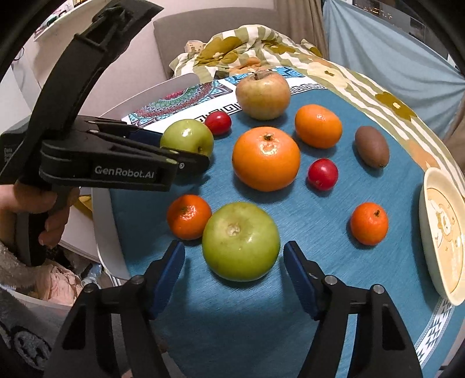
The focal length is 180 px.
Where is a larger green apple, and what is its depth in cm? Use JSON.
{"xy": [241, 244], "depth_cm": 9.3}
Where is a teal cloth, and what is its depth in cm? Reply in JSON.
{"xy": [220, 328], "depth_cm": 10.7}
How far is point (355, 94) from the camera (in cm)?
63.1
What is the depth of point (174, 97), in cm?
27.4
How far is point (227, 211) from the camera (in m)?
0.108
